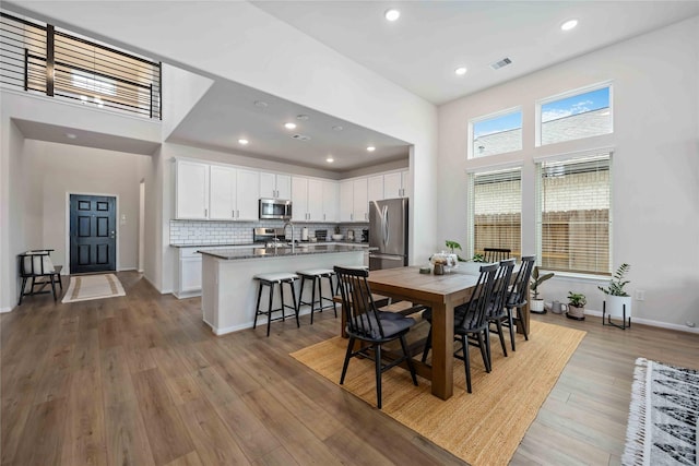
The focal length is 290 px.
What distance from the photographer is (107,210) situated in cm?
773

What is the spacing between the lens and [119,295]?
515cm

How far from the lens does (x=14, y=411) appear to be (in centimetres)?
191

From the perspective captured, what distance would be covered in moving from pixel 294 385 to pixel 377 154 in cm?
464

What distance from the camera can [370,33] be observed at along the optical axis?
343 centimetres

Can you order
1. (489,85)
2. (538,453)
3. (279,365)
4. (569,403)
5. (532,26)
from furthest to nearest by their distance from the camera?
(489,85) → (532,26) → (279,365) → (569,403) → (538,453)

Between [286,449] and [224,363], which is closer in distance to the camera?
[286,449]

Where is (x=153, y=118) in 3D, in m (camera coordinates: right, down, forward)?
(-3.57, -2.09, 5.21)

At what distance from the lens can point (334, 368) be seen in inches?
101

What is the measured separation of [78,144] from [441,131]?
682cm

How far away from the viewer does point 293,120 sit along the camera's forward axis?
3934mm

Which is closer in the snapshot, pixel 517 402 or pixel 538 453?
pixel 538 453

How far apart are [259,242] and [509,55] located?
5.51 meters

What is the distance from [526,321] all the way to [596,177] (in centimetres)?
242

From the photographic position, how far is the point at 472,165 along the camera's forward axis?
5203 millimetres

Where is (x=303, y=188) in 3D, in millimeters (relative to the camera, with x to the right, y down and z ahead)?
(-1093, -1054, 6742)

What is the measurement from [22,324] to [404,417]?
471cm

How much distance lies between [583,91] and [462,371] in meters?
4.35

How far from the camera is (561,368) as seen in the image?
8.38 feet

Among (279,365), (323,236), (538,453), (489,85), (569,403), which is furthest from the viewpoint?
(323,236)

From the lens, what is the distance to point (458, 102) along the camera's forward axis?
5.35 metres

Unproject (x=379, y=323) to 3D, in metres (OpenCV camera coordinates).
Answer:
(0.22, 0.66, 2.08)

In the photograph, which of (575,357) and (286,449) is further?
(575,357)
